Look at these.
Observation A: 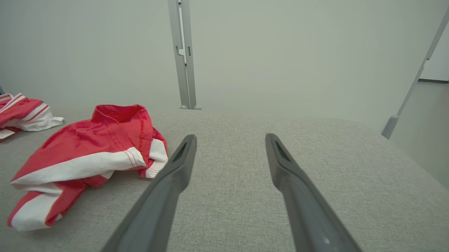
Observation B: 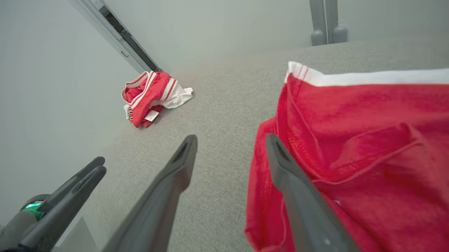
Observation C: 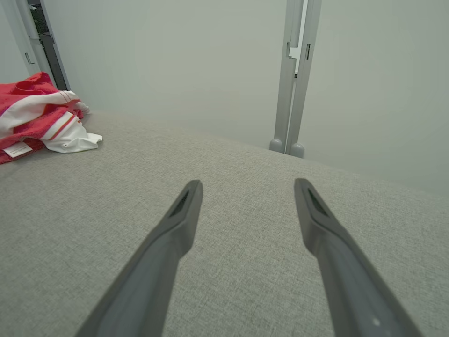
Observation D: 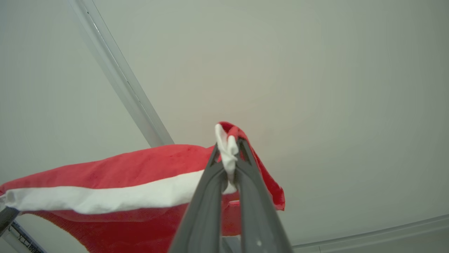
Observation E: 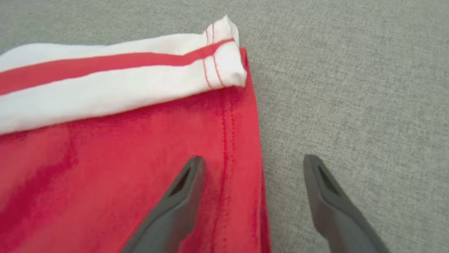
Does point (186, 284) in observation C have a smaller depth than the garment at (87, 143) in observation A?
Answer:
Yes
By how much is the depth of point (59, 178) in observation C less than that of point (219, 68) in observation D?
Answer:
119 millimeters
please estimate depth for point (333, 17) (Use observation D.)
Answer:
347 millimeters
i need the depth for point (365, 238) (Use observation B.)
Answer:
98 millimeters
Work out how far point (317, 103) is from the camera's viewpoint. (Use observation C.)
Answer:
598 millimeters
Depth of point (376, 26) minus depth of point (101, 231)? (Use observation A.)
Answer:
430 millimeters
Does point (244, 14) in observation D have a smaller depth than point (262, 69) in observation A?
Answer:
Yes
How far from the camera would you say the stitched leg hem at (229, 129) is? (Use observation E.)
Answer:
121 millimeters
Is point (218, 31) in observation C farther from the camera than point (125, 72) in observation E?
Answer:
Yes
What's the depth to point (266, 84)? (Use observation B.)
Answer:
295 millimeters
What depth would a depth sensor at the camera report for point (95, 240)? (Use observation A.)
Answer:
186 millimeters
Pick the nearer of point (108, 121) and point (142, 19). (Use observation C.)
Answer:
Point (108, 121)
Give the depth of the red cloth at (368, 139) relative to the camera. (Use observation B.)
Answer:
100 millimeters
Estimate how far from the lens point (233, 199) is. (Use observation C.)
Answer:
255 millimeters
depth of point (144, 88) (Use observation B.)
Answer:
412 millimeters
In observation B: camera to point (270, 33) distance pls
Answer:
665 millimeters
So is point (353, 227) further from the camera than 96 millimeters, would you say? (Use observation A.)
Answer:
Yes
